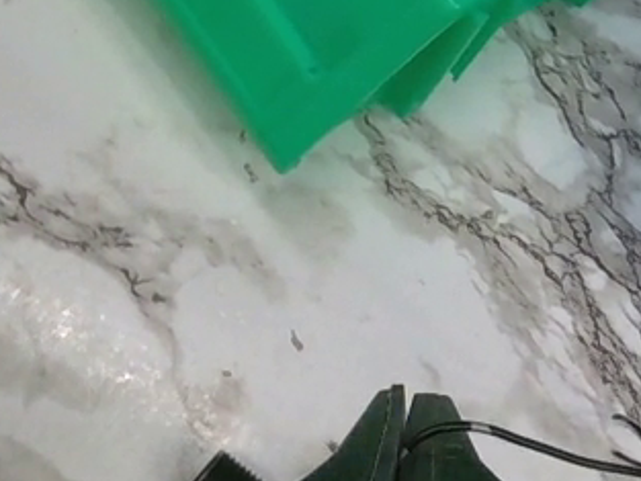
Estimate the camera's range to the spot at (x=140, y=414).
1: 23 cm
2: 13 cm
1
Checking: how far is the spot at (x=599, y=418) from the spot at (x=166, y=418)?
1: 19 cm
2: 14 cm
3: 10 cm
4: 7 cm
2
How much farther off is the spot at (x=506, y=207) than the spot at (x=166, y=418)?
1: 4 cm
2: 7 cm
1
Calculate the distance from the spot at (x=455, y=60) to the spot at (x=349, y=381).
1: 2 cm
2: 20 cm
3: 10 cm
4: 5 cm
3
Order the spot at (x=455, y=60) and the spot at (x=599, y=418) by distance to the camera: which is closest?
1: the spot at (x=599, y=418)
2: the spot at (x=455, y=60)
2
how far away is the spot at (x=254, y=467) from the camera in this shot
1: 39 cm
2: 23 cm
2
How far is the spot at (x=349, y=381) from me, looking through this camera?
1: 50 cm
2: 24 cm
2
